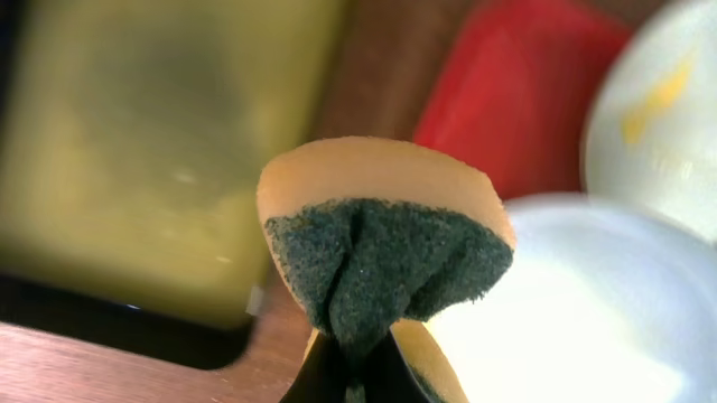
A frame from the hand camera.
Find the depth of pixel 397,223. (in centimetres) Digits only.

6.1

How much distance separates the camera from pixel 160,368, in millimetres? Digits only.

242

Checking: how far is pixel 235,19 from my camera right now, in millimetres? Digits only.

217

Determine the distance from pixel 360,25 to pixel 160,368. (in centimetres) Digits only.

26.0

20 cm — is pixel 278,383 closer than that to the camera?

no

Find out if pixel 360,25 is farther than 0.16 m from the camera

yes

